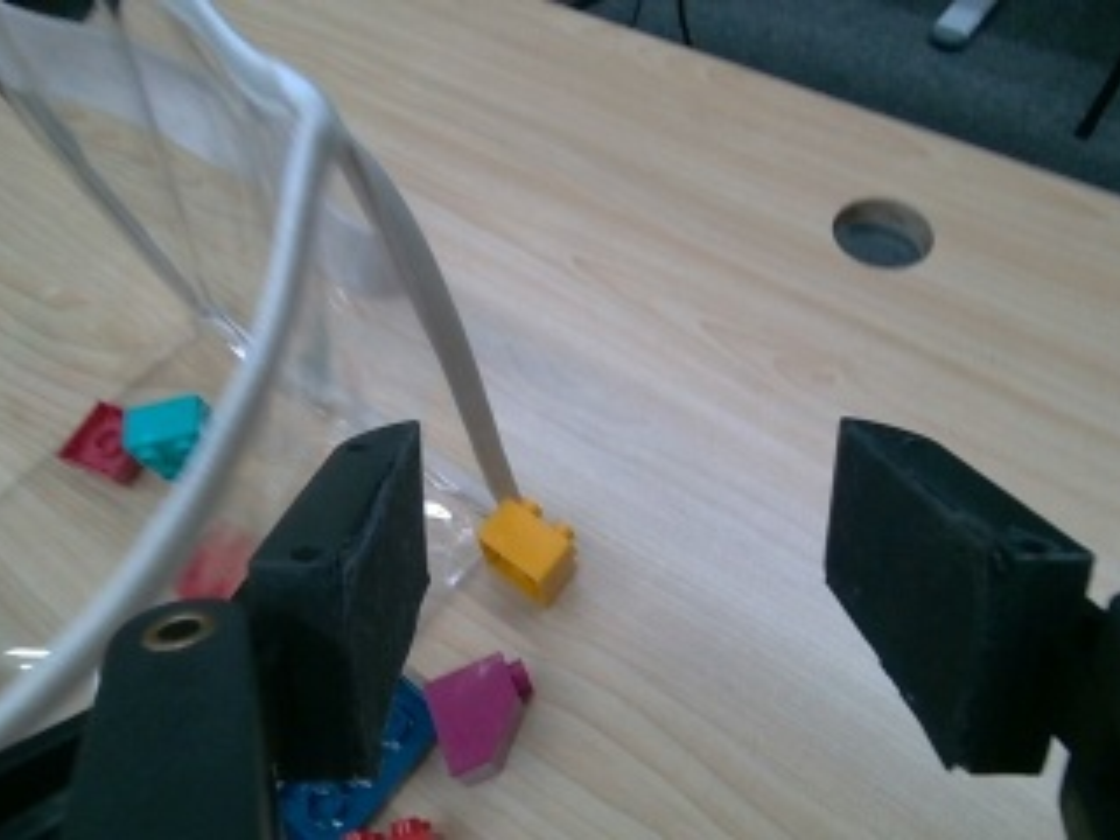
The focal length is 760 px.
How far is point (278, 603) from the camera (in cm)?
6.8
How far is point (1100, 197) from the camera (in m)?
0.389
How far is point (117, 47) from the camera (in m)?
0.226
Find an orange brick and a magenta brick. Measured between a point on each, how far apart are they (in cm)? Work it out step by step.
Orange brick: at (526, 547), depth ~ 27.8 cm
Magenta brick: at (477, 712), depth ~ 24.9 cm
Gap in the image plane ~ 5.2 cm
Depth gap = 27.8 - 24.9 = 2.9 cm
Total distance = sqrt(gap in the image plane**2 + depth gap**2) = sqrt(5.2**2 + 2.9**2) = 6.0 cm
